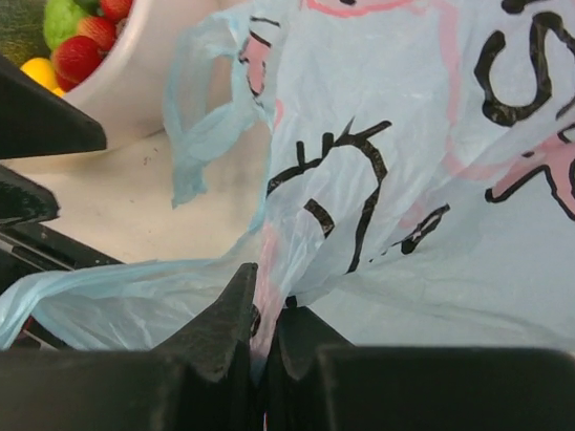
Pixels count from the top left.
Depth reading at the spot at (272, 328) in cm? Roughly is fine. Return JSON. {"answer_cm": 9}
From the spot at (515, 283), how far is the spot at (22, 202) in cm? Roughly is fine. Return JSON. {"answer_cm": 32}
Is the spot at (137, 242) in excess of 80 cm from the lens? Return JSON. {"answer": false}
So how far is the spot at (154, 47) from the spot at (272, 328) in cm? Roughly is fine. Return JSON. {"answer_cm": 28}
